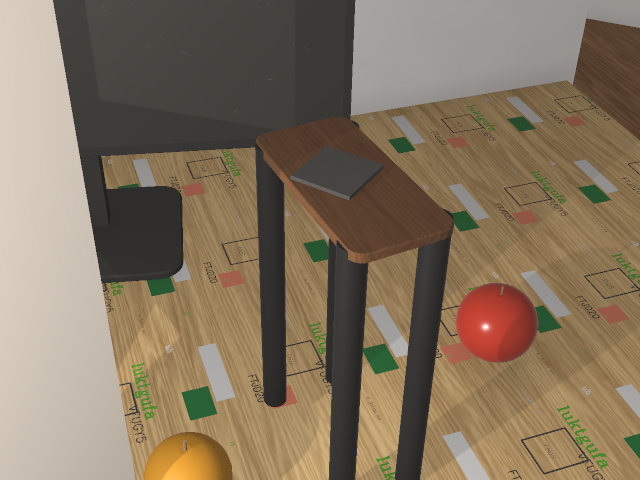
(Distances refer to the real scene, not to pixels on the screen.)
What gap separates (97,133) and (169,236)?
5.68 inches

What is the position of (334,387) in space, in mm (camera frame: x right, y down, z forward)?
(10, 106, 652)

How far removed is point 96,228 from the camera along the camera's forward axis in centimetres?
102.7

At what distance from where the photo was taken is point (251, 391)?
84.5cm

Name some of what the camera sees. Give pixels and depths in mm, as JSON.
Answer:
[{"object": "tile", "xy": [337, 172], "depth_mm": 636}]

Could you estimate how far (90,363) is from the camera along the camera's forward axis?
583 mm

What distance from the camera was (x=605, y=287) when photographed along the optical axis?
973mm

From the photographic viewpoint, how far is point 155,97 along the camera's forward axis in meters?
0.93

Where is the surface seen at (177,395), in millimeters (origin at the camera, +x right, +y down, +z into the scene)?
(-133, 145, 840)

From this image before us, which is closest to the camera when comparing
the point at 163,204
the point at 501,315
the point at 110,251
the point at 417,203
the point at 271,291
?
the point at 417,203

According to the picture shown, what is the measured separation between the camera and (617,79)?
118.89 inches

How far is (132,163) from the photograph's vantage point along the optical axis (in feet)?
3.79

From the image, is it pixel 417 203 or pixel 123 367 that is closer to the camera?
pixel 417 203

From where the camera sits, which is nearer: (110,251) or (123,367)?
(123,367)

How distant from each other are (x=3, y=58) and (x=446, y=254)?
1.018ft

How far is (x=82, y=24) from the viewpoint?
2.859ft

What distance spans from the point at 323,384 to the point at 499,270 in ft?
0.85

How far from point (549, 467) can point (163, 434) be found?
339 mm
